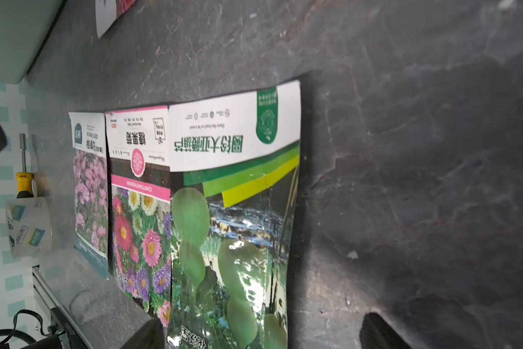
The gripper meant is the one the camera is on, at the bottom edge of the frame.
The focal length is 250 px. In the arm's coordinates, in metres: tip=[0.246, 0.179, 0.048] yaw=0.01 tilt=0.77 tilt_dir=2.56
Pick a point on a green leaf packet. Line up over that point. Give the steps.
Green leaf packet: pixel (233, 135)
Spot straight below the gripper: (312, 300)
Offset right in the image ≈ -0.051 m
Offset up in the image ≈ 0.081 m
Image right, in the arm's axes = (cos(yaw), sin(yaw)) = (cos(0.01), sin(0.01)) = (1.000, 0.010)
Image up, in the arm's axes = (-sin(yaw), cos(yaw)) = (-0.010, 1.000)
Move = offset right * image right + offset up * image up = -0.051 * (1.000, 0.010) + 0.081 * (-0.010, 1.000) = (-0.052, 0.080) m
Target = tip + move = (0.246, 0.179) + (-0.052, 0.080) = (0.194, 0.259) m
Distance to move = sqrt((-0.052)^2 + 0.080^2) = 0.095 m
Lined up to begin with (within 0.02 m)? 0.095 >= 0.02, so no
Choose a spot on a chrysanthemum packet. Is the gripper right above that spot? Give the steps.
Chrysanthemum packet: pixel (136, 127)
Spot straight below the gripper: (312, 300)
Offset right in the image ≈ -0.171 m
Offset up in the image ≈ 0.098 m
Image right, in the arm's axes = (cos(yaw), sin(yaw)) = (cos(0.01), sin(0.01)) = (1.000, 0.010)
Image up, in the arm's axes = (-sin(yaw), cos(yaw)) = (-0.010, 1.000)
Move = offset right * image right + offset up * image up = -0.171 * (1.000, 0.010) + 0.098 * (-0.010, 1.000) = (-0.172, 0.096) m
Target = tip + move = (0.246, 0.179) + (-0.172, 0.096) = (0.074, 0.275) m
Distance to move = sqrt((-0.172)^2 + 0.096^2) = 0.197 m
Lined up (within 0.02 m)? 0.197 >= 0.02, so no
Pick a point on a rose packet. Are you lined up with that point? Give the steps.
Rose packet: pixel (86, 122)
Spot straight below the gripper: (312, 300)
Offset right in the image ≈ -0.294 m
Offset up in the image ≈ 0.116 m
Image right, in the arm's axes = (cos(yaw), sin(yaw)) = (cos(0.01), sin(0.01)) = (1.000, 0.010)
Image up, in the arm's axes = (-sin(yaw), cos(yaw)) = (-0.010, 1.000)
Move = offset right * image right + offset up * image up = -0.294 * (1.000, 0.010) + 0.116 * (-0.010, 1.000) = (-0.295, 0.113) m
Target = tip + move = (0.246, 0.179) + (-0.295, 0.113) = (-0.049, 0.292) m
Distance to move = sqrt((-0.295)^2 + 0.113^2) = 0.316 m
Lined up (within 0.02 m)? 0.316 >= 0.02, so no
